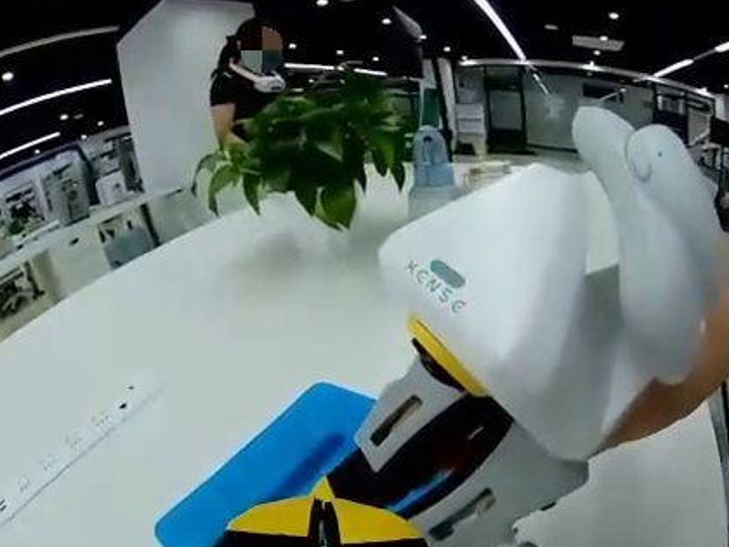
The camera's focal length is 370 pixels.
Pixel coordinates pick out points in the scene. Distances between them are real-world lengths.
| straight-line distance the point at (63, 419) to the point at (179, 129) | 2749 millimeters |
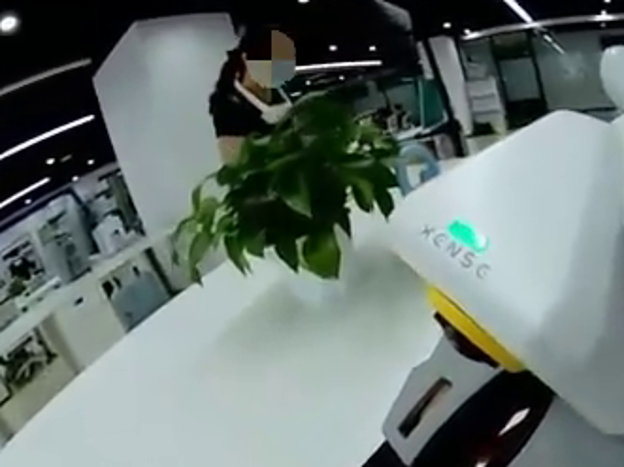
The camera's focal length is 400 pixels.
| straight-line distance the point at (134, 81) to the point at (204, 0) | 896 millimeters |
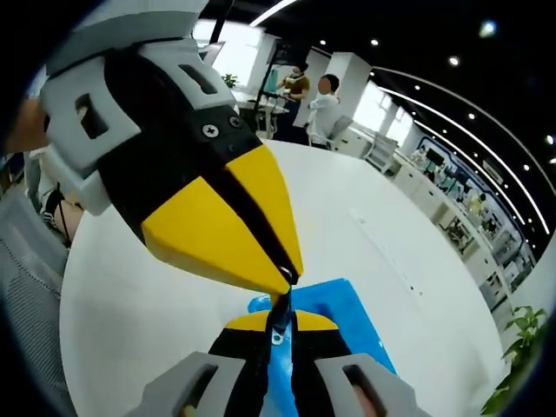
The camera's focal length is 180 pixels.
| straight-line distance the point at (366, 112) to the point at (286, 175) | 4685 millimeters |
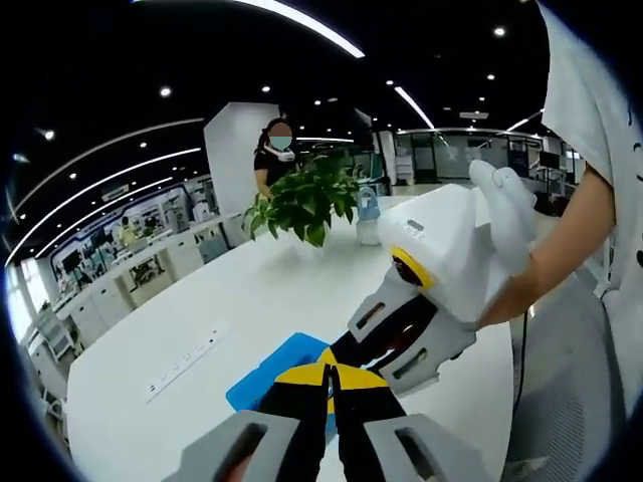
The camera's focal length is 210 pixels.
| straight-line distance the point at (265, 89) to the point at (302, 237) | 3023 millimeters |
